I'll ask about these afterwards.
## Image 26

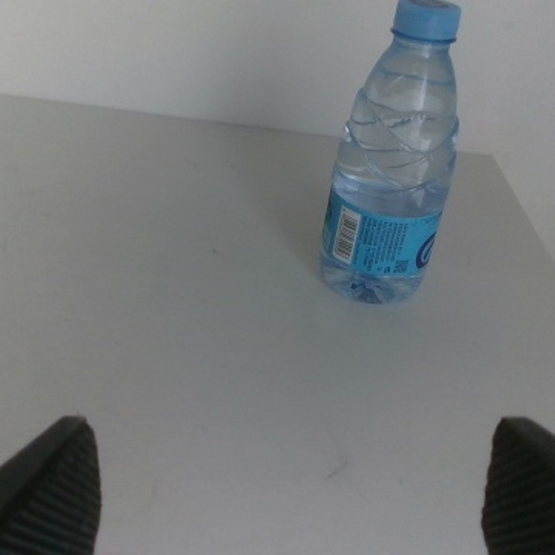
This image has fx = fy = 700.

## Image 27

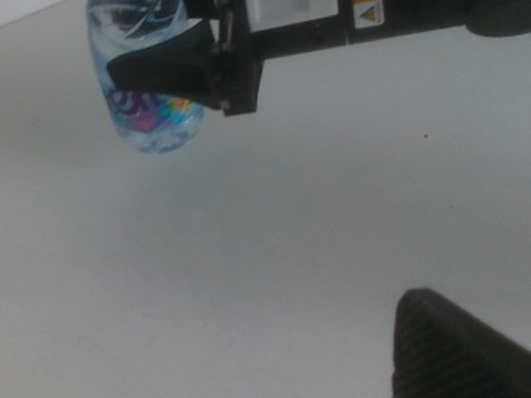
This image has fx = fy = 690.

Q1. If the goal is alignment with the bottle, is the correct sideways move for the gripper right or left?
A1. Left

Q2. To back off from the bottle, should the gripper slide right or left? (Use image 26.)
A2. Left

